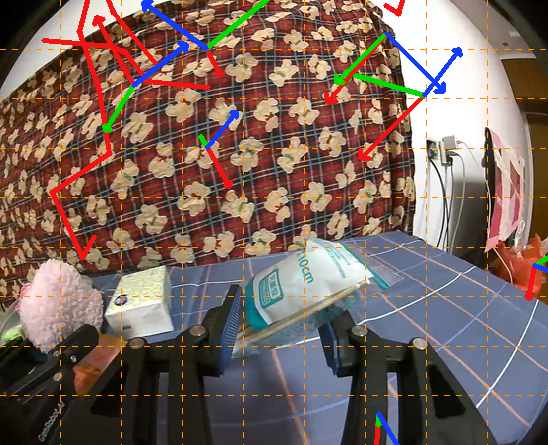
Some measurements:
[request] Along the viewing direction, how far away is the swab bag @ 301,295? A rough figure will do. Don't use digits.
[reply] Nine centimetres.
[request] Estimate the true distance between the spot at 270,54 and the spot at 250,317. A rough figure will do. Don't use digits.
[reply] Fifty-four centimetres.
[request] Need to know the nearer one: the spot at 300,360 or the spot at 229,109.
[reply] The spot at 300,360.
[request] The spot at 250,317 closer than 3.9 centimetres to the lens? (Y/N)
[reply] N.
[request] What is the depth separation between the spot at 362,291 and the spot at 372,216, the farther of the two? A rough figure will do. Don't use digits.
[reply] Forty-seven centimetres.
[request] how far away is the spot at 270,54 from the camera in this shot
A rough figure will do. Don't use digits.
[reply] Thirty-six centimetres.
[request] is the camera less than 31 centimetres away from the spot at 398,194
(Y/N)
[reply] N.
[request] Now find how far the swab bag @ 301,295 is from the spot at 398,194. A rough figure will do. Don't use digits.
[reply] Fifty-eight centimetres.
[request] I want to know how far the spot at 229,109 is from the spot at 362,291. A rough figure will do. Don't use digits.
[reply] Forty-five centimetres.
